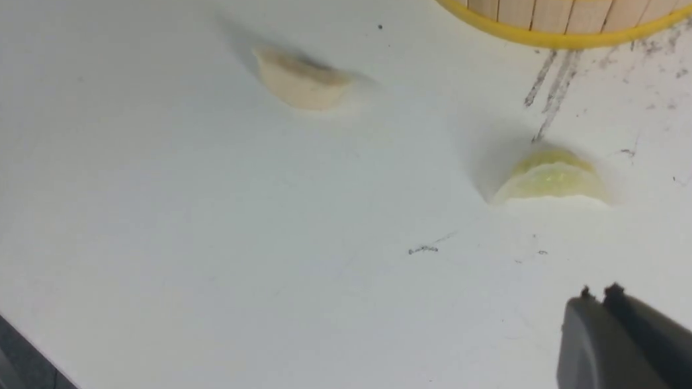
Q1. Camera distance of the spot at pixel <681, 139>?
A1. I'd estimate 319 millimeters.

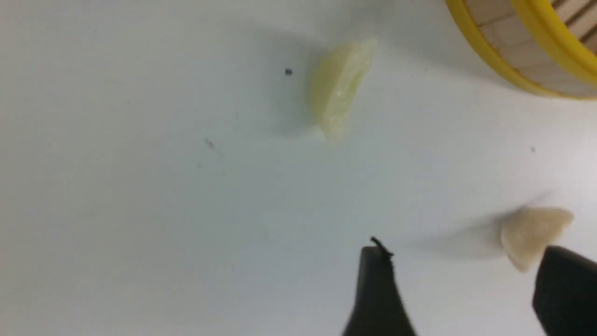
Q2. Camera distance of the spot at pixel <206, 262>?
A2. I'd estimate 251 millimeters.

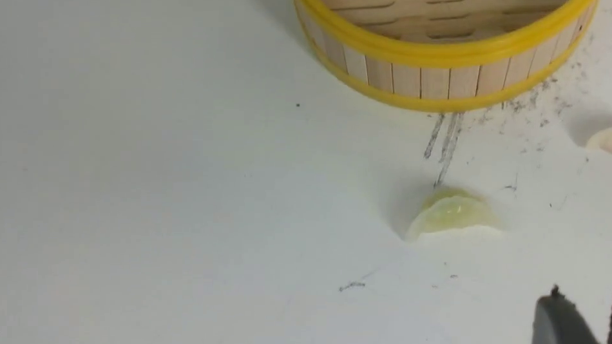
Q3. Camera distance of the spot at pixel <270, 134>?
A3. I'd estimate 427 millimeters.

